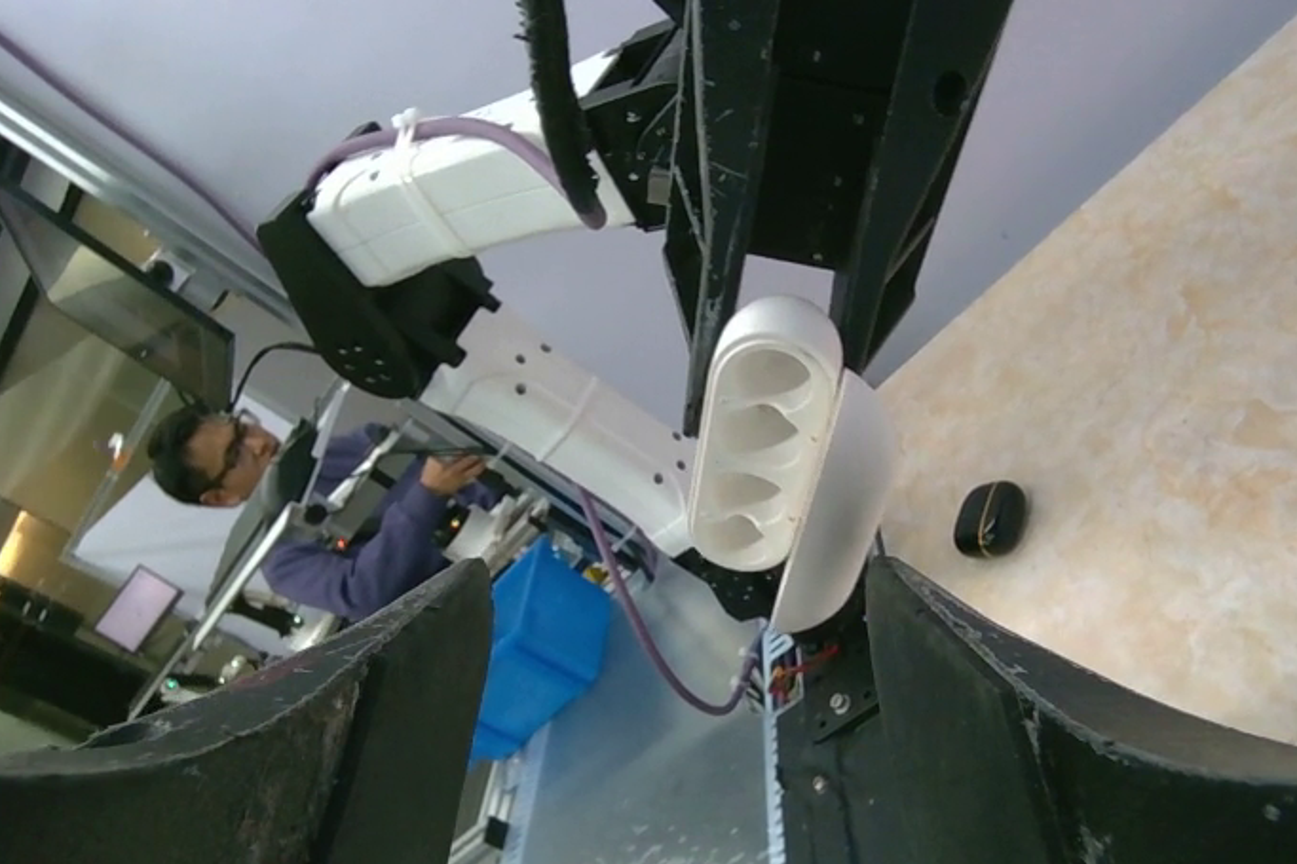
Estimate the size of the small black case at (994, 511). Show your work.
Actual size ≈ 5.2 cm
Opposite edges: (979, 557), (1005, 481)
Size in pixels = √((1005 - 979)² + (557 - 481)²) = 80 px
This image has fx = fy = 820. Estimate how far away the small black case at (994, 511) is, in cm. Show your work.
Distance = focal length · actual size / size in pixels = 820 · 5.2 / 80 = 53.3 cm
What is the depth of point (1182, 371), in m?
0.494
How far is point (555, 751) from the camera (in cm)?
88.1
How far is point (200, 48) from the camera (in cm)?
69.1
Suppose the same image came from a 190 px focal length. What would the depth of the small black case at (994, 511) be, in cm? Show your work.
Distance = focal length · actual size / size in pixels = 190 · 5.2 / 80 = 12.3 cm
